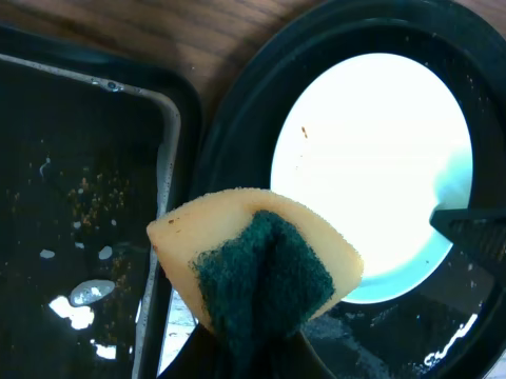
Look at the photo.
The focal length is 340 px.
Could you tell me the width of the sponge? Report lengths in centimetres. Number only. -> 3.6
